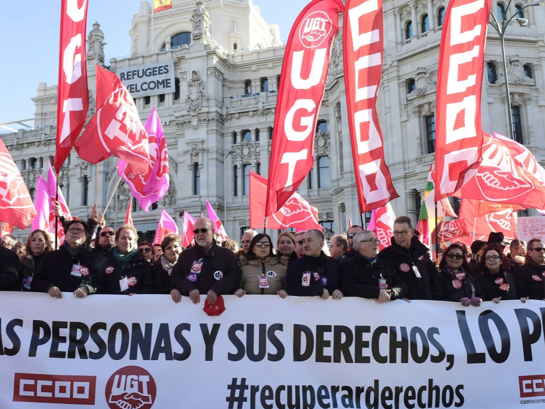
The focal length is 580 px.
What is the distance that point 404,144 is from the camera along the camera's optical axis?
104 feet

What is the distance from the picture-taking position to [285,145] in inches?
348

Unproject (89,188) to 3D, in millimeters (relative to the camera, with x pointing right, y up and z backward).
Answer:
(-15639, 1387, -49212)

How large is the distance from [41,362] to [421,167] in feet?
87.7

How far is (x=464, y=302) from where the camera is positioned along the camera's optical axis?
6486 millimetres

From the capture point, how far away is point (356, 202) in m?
33.7

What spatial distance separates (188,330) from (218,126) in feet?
132

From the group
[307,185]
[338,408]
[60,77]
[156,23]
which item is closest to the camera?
[338,408]

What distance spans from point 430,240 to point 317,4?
335 inches

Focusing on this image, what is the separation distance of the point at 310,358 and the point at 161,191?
8.99 metres

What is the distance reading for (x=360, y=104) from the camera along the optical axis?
9133mm

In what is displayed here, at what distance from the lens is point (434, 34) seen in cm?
3111

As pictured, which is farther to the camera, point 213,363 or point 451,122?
point 451,122

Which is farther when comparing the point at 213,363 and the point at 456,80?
the point at 456,80

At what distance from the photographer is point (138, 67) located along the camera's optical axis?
160 ft

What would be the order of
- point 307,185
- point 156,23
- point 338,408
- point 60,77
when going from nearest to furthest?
point 338,408 → point 60,77 → point 307,185 → point 156,23

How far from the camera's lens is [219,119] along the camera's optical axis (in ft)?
150

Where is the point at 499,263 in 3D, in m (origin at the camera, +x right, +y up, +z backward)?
(2.84, -0.73, -7.31)

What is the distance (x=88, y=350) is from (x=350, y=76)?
580 centimetres

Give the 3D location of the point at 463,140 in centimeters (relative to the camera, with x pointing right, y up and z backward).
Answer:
(287, 96, -880)

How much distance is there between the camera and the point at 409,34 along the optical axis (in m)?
33.2

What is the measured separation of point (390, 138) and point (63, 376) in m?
28.3

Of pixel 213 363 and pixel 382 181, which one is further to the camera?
pixel 382 181
